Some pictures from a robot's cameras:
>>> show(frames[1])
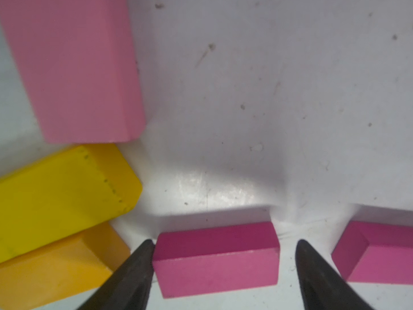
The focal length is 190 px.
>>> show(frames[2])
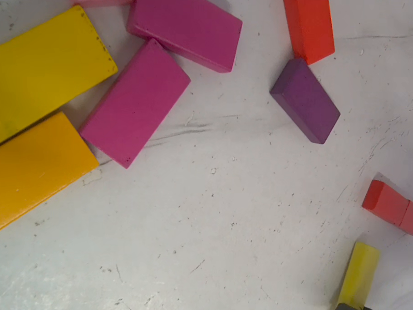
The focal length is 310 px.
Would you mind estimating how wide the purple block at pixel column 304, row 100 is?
approx. 1.3 inches

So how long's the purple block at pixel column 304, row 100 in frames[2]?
approx. 2.3 inches

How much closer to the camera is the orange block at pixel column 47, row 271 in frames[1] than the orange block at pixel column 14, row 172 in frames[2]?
2.1 inches

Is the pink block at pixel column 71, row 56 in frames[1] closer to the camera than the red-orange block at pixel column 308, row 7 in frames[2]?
yes

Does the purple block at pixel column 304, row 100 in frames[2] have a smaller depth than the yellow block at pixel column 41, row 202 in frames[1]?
no

